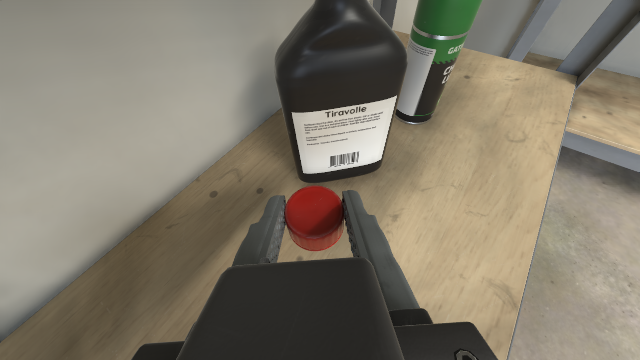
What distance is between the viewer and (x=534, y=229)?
26.6cm

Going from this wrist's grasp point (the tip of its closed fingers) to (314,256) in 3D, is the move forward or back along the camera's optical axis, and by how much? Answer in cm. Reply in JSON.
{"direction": "forward", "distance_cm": 9.4}

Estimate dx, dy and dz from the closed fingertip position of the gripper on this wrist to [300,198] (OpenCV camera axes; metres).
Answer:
(-0.009, -0.005, -0.012)

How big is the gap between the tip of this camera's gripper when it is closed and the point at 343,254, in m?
0.119

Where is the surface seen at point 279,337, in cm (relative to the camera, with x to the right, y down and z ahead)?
(-0.6, 2.2, 3.3)

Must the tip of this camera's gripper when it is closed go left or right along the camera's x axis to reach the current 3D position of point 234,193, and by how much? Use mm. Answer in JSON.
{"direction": "left", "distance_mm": 110}

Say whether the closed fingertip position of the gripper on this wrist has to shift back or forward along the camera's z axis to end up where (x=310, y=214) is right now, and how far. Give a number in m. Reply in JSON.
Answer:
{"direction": "back", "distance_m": 0.020}

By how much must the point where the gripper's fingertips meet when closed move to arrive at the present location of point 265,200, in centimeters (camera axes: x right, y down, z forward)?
(-6.7, 1.0, 13.8)

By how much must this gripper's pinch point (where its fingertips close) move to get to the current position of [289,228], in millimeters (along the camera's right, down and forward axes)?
(-15, 13, -23)

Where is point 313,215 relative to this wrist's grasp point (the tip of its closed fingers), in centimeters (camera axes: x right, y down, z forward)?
(0.0, 0.5, -2.0)

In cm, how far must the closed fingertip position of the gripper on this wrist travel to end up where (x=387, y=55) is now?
13.1

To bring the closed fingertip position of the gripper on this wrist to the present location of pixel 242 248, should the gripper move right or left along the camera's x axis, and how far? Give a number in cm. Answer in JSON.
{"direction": "left", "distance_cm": 3.1}

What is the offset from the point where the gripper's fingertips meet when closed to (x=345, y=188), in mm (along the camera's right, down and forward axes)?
(37, -6, 142)

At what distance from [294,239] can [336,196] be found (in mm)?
39

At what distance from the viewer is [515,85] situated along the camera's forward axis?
0.410 m

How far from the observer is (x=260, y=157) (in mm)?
348

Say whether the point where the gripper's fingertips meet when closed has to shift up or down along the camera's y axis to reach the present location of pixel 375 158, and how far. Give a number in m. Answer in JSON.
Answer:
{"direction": "up", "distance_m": 0.043}

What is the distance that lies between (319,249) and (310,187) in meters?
0.041

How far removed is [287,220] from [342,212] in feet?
0.113

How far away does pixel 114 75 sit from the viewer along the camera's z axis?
0.213m
